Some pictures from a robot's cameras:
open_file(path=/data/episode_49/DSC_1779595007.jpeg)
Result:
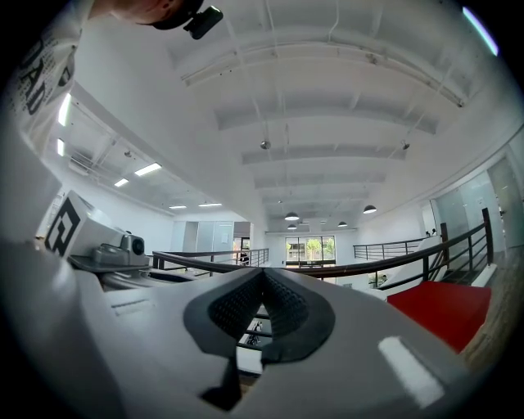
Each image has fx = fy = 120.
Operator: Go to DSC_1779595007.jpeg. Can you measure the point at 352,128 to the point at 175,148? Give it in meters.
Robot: around 3.61 metres
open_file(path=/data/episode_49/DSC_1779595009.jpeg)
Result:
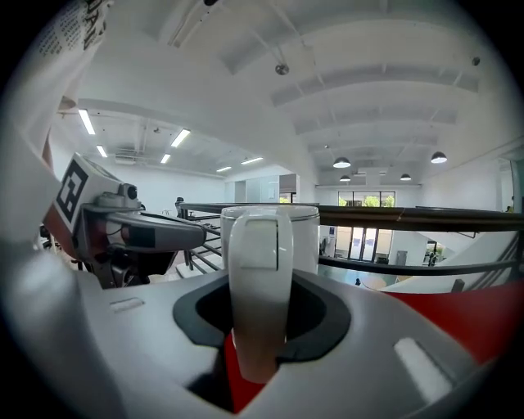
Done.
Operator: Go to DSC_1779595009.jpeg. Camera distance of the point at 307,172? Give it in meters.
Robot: around 5.14 metres
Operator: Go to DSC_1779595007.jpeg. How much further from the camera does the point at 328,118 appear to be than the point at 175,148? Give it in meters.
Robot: around 0.52 metres
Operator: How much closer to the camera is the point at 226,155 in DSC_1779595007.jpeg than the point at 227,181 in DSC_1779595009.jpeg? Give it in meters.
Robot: 4.80 metres
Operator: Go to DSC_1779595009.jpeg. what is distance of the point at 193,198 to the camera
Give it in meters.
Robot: around 6.50 metres
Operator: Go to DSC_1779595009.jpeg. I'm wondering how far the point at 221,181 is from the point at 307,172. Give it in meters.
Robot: around 5.30 metres
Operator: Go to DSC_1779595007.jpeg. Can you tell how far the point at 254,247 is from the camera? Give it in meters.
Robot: around 5.86 metres
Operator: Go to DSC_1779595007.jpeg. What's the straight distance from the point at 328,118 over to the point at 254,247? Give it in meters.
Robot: around 5.64 metres
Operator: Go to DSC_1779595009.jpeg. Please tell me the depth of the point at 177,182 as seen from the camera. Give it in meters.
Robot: around 5.71 metres
